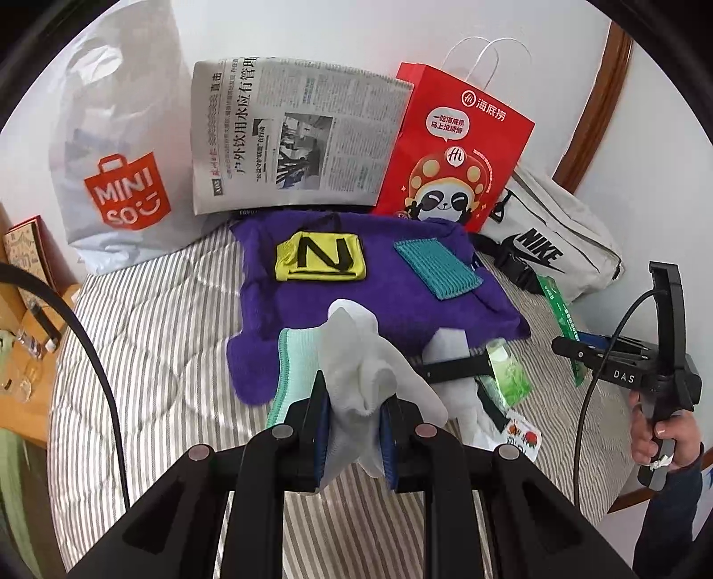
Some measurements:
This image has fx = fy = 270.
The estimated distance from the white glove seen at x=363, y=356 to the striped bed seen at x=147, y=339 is 244 mm.
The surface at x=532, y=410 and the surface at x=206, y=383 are 373 mm apart.
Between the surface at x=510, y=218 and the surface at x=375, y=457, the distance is 487 mm.
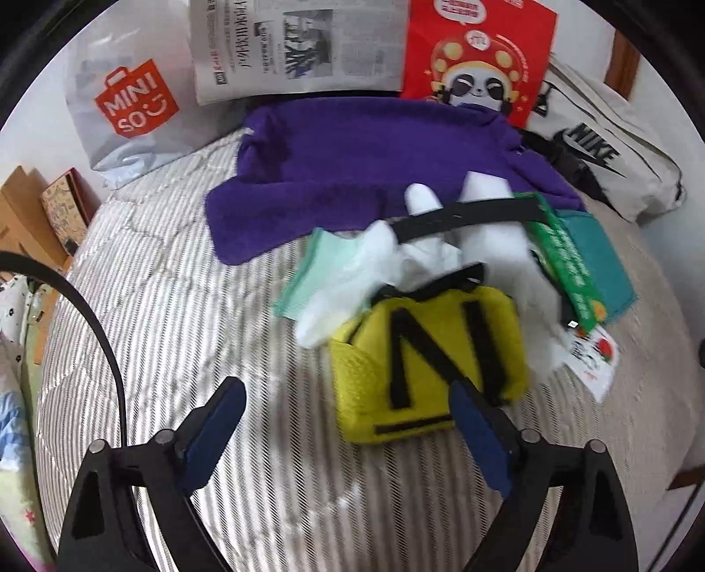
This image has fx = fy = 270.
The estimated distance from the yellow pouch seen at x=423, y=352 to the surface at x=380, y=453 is 58 mm.
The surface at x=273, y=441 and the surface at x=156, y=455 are 80 mm apart.
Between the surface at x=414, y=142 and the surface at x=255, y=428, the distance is 317 mm.
